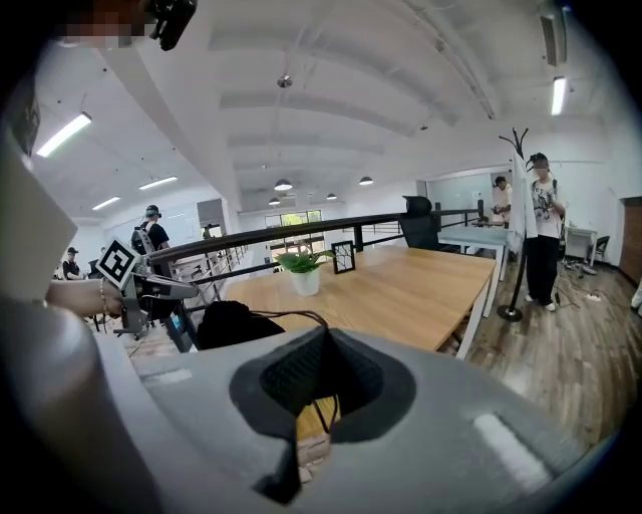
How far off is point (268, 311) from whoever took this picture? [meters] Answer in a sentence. Seen from the camera, point (268, 311) lies at a depth of 0.46 m.
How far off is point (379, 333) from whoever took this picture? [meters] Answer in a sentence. Seen from the camera, point (379, 333) lies at a depth of 0.31 m.
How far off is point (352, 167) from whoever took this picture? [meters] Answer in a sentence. Seen from the camera, point (352, 167) lies at a depth of 5.99 m.
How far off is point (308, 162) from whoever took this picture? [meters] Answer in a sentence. Seen from the camera, point (308, 162) lies at a depth of 5.11 m.
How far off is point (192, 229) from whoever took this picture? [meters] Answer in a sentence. Seen from the camera, point (192, 229) lies at a depth of 3.88 m.
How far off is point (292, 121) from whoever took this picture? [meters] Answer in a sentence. Seen from the camera, point (292, 121) lies at a depth of 3.01 m.
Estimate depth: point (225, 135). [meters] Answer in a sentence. Looking through the camera, point (225, 135) is about 2.77 m away.
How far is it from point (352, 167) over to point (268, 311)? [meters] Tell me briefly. Straight-line distance, point (352, 167) to point (268, 311): 6.88 m.
